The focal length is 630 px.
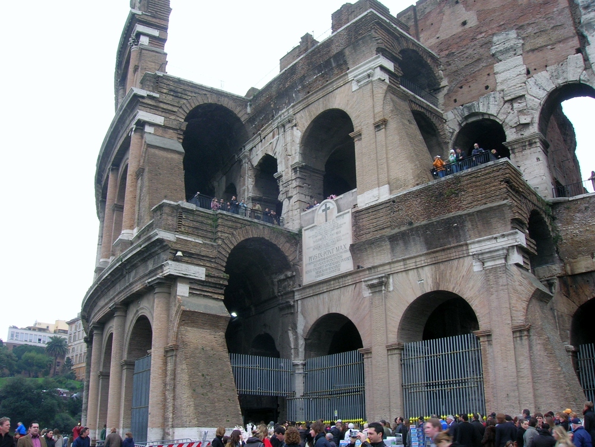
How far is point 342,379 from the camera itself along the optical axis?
52.2 ft

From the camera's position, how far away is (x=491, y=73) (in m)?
18.6

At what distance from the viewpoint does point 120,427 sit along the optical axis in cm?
1733

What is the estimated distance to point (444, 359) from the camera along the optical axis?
44.6 ft

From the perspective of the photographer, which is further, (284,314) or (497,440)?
(284,314)

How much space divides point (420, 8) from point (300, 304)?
11.2 m

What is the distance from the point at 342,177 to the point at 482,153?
8.86 m

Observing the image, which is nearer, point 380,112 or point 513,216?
point 513,216

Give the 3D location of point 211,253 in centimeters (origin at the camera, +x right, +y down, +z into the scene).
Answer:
(-224, 77, 1633)

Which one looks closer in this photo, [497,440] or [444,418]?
[497,440]

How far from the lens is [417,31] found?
70.3ft

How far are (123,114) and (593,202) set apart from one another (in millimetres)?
15009

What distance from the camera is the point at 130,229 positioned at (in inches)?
792

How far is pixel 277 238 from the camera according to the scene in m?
17.9

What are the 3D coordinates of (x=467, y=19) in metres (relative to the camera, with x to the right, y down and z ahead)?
(5.38, -6.44, 19.84)

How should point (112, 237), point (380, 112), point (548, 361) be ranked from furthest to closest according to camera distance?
1. point (112, 237)
2. point (380, 112)
3. point (548, 361)

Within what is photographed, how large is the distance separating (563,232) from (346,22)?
8.85 meters

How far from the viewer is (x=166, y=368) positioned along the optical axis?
15.1m

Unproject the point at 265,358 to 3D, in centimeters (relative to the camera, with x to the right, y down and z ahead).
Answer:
(-86, 363, 1688)

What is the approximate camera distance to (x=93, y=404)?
2033 cm

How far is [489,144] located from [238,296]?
9.49 metres

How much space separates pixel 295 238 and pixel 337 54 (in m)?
5.56

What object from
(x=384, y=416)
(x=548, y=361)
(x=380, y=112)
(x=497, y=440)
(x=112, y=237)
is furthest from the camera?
(x=112, y=237)
